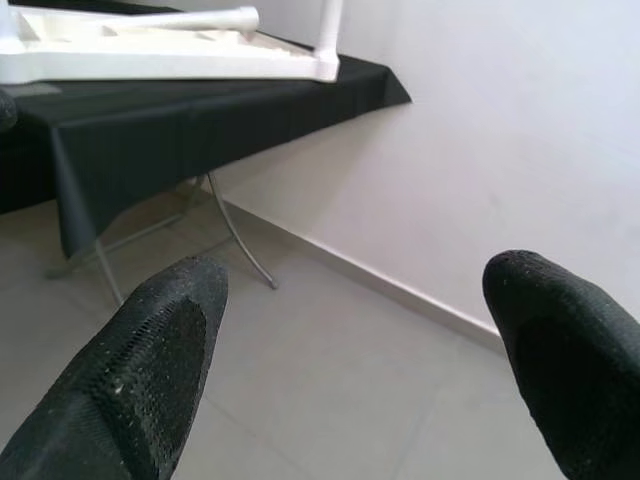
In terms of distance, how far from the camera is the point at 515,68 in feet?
2.73

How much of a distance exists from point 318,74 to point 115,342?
768mm

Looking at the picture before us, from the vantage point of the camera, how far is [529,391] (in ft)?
0.27

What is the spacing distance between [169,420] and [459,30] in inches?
38.30

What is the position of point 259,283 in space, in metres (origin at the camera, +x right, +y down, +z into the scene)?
(-0.176, 0.140, 1.183)

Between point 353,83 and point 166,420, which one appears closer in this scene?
point 166,420

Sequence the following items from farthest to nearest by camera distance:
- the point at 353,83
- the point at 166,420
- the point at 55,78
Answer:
the point at 353,83
the point at 55,78
the point at 166,420

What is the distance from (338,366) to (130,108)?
0.73 meters

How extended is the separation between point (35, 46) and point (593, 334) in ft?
2.06

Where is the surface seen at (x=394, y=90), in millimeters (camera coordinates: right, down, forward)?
(179, -348, 970)

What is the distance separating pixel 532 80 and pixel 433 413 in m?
0.74

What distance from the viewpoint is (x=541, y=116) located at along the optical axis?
0.84 metres

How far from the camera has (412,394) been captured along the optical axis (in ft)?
3.07

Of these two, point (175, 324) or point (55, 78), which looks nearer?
point (175, 324)

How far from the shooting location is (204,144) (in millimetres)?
574

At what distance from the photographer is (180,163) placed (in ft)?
1.80

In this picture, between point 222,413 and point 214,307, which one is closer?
point 214,307

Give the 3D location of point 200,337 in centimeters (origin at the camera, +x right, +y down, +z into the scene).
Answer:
(-2.4, 2.0, 8.1)

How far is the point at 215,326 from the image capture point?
0.300ft

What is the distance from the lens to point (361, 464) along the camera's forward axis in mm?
813

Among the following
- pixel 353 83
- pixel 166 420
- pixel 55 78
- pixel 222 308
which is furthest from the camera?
pixel 353 83

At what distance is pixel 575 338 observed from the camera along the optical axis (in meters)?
0.07

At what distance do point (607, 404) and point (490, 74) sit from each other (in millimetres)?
935
